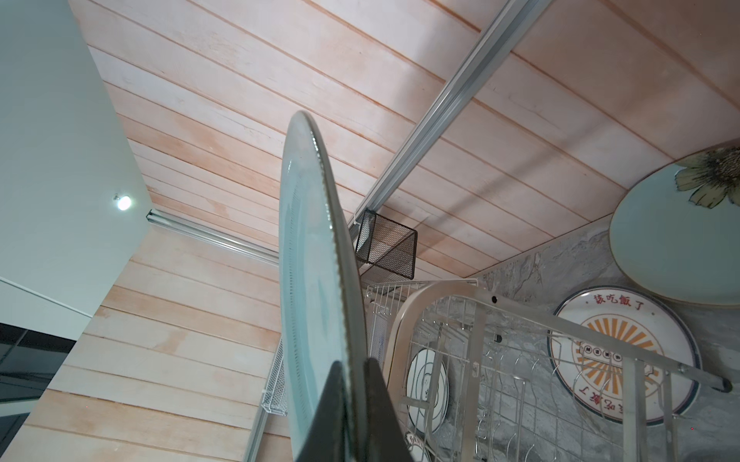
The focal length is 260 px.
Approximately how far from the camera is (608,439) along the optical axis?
14.48 inches

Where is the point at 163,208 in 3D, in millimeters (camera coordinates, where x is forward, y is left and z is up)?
(814, 588, 54)

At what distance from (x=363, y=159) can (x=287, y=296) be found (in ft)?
1.148

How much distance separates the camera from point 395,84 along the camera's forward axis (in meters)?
0.386

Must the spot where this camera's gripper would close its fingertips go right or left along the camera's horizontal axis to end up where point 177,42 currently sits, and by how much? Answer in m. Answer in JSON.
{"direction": "left", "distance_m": 0.275}

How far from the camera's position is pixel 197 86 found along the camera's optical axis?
0.465m

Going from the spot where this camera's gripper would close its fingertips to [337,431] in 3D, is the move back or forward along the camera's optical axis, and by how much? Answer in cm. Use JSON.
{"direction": "back", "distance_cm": 3.5}

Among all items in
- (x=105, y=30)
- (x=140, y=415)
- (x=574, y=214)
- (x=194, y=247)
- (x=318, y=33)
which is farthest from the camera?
(x=194, y=247)

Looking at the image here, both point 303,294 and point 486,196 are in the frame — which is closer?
point 303,294

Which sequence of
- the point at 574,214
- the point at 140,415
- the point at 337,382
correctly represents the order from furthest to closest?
1. the point at 140,415
2. the point at 574,214
3. the point at 337,382

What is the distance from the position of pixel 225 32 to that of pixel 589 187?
0.635 m

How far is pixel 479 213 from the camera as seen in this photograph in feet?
1.831

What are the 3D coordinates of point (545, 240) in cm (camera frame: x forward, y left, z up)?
(57.3, -43.1, -2.8)

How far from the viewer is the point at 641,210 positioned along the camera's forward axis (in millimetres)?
405

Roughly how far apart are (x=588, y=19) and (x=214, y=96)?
0.545 meters

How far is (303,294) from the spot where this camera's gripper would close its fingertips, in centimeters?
11.1

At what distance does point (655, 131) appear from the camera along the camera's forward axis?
1.163 feet

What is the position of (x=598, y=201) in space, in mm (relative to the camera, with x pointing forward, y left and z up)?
(463, -442, 42)

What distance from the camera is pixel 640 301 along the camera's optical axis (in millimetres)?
377

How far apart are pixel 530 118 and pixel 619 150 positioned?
14.4cm

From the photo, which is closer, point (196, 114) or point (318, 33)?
point (318, 33)

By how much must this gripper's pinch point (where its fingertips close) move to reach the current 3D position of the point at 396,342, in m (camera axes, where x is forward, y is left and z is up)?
(0.100, -0.034, -0.031)

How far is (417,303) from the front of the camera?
205 mm

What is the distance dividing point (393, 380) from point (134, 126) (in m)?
0.708

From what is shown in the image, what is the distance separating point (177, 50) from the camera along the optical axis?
0.419 meters

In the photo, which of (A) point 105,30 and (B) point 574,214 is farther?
(B) point 574,214

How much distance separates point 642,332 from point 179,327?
986mm
